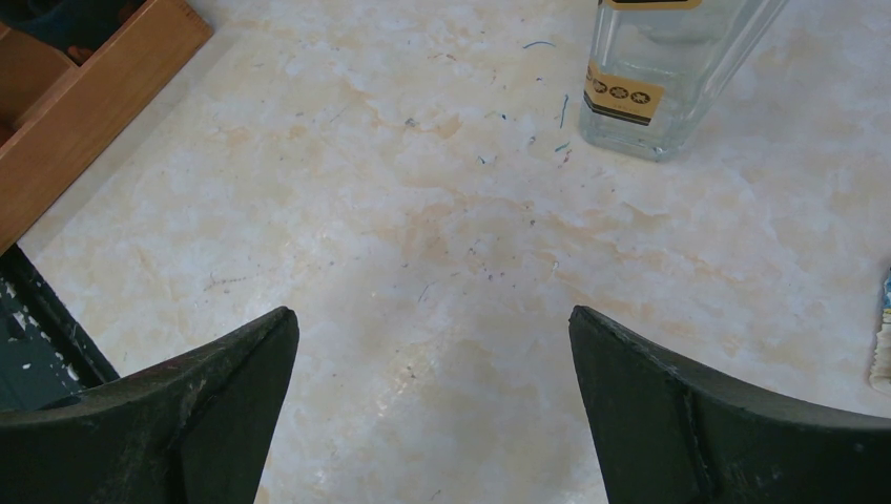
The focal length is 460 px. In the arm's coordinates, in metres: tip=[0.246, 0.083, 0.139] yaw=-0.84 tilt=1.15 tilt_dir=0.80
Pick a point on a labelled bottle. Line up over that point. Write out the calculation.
Labelled bottle: pixel (672, 46)
Going straight down, the gripper lands at: (472, 348)
Gap right in the image: about 0.096 m
Gap up in the image: about 0.113 m
Image right, in the arm's axes = (cos(yaw), sin(yaw)) = (cos(-0.84), sin(-0.84)) = (0.667, -0.745)
Image up, in the arm's axes = (-sin(yaw), cos(yaw)) = (0.745, 0.667)
Move = gap right * image right + gap up * image up = 0.096 * (0.667, -0.745) + 0.113 * (0.745, 0.667) = (0.148, 0.004) m
New position = tip + move = (0.246, 0.083) + (0.148, 0.004) = (0.394, 0.087) m
Distance to move = sqrt(0.148^2 + 0.004^2) = 0.148 m
Lined up to begin with (within 0.02 m)? 0.148 >= 0.02, so no
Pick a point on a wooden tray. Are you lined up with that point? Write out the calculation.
Wooden tray: pixel (69, 104)
Going straight down, the gripper lands at: (472, 348)
Gap right in the image: about -0.281 m
Gap up in the image: about 0.172 m
Image right, in the arm's axes = (cos(yaw), sin(yaw)) = (cos(-0.84), sin(-0.84)) = (0.667, -0.745)
Image up, in the arm's axes = (-sin(yaw), cos(yaw)) = (0.745, 0.667)
Move = gap right * image right + gap up * image up = -0.281 * (0.667, -0.745) + 0.172 * (0.745, 0.667) = (-0.059, 0.324) m
New position = tip + move = (0.246, 0.083) + (-0.059, 0.324) = (0.187, 0.407) m
Distance to move = sqrt((-0.059)^2 + 0.324^2) = 0.329 m
Lined up (within 0.02 m)? 0.329 >= 0.02, so no
